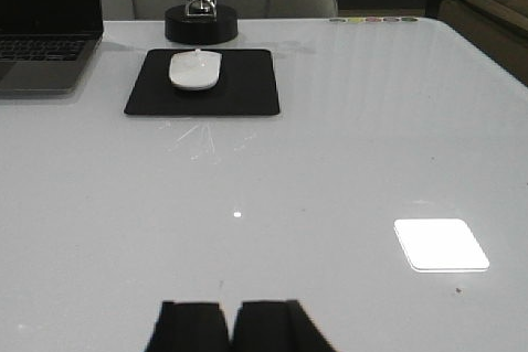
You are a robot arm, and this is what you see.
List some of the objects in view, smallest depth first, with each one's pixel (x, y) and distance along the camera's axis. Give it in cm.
white computer mouse: [194, 70], 61.4 cm
black mouse pad: [245, 85], 62.8 cm

